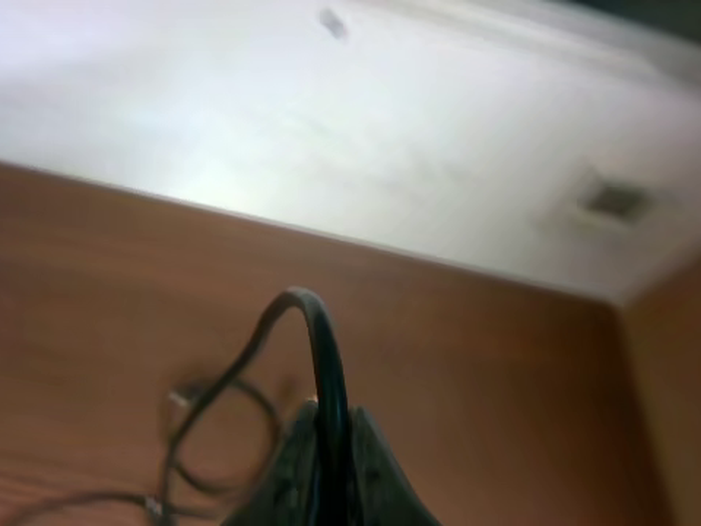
Pixel x=418, y=250 is at a depth of 75 cm.
The camera is separated from pixel x=64, y=167 by 67 cm.
Pixel x=392, y=219 sits 70 cm from the camera.
As far as I can tell, pixel x=124, y=57 is 52 cm from the camera.
The estimated depth of pixel x=135, y=376 from the camera is 56 cm.
In this image, the depth of pixel x=567, y=503 is roughly 60 cm.
